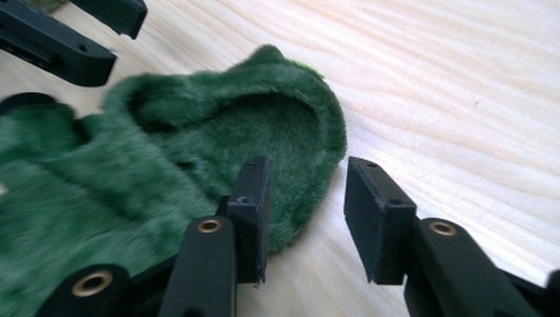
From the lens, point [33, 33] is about 10.9 cm away.
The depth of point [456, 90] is 17.0 cm.
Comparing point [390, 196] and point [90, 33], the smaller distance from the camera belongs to point [390, 196].
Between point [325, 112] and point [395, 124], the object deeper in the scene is point [395, 124].
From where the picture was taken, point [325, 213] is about 14.8 cm away.
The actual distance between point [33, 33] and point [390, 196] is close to 13.9 cm.
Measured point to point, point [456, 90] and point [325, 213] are 10.9 cm apart.
